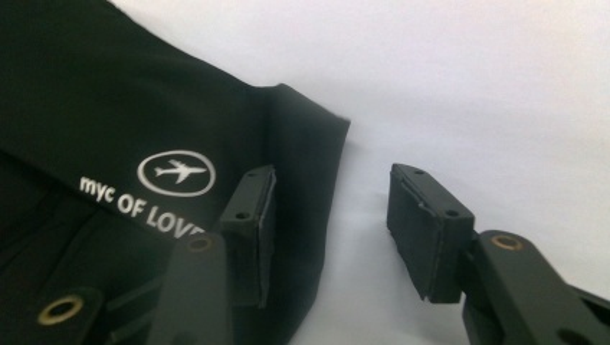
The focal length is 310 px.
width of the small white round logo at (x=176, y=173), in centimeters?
Just about 3.1 centimeters.
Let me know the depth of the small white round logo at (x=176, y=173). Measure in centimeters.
Approximately 11.9 centimeters.
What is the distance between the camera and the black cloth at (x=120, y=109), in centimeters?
Around 14.8 centimeters.
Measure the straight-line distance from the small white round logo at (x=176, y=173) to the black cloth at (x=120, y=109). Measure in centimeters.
About 5.7 centimeters apart.
